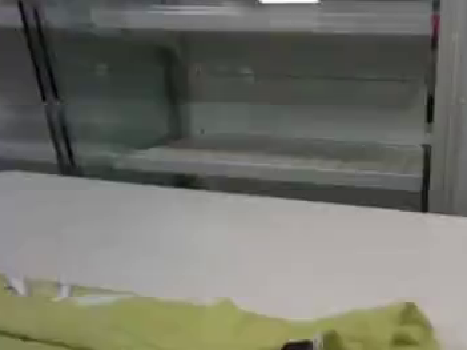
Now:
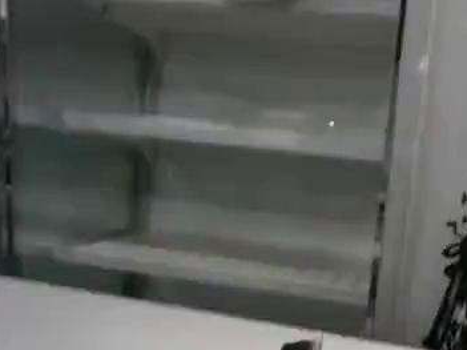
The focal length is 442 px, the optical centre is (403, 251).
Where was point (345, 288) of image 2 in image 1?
[397, 174]
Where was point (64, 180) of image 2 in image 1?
[106, 86]
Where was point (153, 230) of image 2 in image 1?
[200, 133]
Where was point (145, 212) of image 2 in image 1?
[187, 114]
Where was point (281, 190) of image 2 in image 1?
[319, 81]
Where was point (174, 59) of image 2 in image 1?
out of view
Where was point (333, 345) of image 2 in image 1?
[402, 221]
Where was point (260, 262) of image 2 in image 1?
[307, 157]
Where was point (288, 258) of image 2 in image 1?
[334, 152]
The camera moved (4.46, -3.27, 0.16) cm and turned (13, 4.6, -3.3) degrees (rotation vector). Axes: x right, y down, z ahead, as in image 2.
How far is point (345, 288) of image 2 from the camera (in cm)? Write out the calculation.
In image 1: (397, 174)
Lens distortion: small
With the camera's turn undone = (397, 174) rotated by (-13, -4.6, 3.3) degrees = (363, 274)
Disparity in x = 363 - 345 = 18 px
Pixels from centre = 363 - 403 = -40 px
Depth = (focal length × move right - pixels from centre × move ahead) / disparity = (442 × 4.46 - (-40) × 0.16) / 18 = (1971.32 - (-6.4)) / 18 = 1977.72 / 18 = 109.9 cm
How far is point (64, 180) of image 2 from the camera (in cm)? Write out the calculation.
In image 1: (106, 86)
Lens distortion: too large to triangulate
Depth ≈ 123.8 cm
